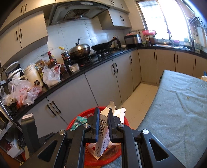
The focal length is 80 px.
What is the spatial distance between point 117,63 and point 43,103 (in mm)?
916

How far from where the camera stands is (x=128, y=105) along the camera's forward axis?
119.7 cm

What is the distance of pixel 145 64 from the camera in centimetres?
128.5

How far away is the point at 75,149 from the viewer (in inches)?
1.73

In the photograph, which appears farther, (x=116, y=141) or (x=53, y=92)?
(x=53, y=92)

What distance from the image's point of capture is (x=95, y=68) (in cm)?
75.6

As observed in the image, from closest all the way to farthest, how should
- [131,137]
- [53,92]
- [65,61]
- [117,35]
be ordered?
[131,137]
[53,92]
[65,61]
[117,35]

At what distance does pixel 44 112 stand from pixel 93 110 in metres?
0.504

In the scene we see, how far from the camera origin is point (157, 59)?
104.6cm

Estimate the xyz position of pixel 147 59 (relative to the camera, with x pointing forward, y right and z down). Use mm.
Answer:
(1193, 834, -543)

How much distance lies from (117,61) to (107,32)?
0.944 metres

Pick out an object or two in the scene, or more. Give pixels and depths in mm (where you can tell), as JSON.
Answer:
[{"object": "flattened white carton", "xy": [102, 129], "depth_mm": 97}, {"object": "grey-green cloth", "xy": [178, 103]}, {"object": "extractor hood", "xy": [76, 12]}]

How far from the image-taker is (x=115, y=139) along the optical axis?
6.2 centimetres

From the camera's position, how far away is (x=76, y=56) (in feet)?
2.732

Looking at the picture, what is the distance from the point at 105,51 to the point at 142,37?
1122 mm

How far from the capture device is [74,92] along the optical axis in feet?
2.182

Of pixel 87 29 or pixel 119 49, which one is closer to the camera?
pixel 87 29

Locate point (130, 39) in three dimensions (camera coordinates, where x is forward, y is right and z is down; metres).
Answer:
(1.201, 0.523, -0.930)
